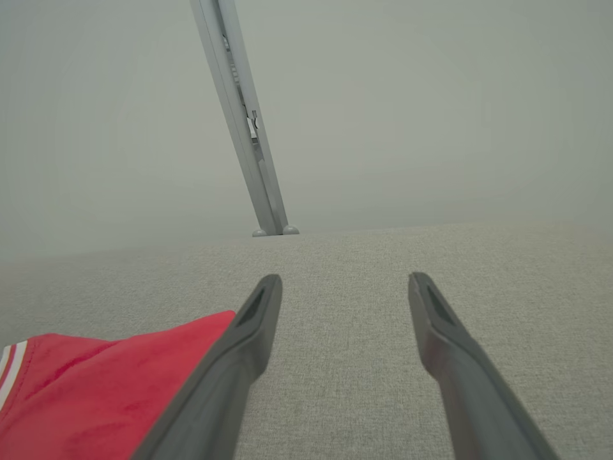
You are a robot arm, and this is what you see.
The estimated depth of point <583, 401> from the camera is 167 millimeters.
The vector from point <161, 353> to point <117, 424> has a length of 48 millimeters.
Measured from the camera, point <316, 141> is 664 millimeters away.
In this image, the depth of point <462, 153> is roughly 601 millimeters.
Relative to point <117, 424>, point <161, 353> is further back by 31 millimeters.
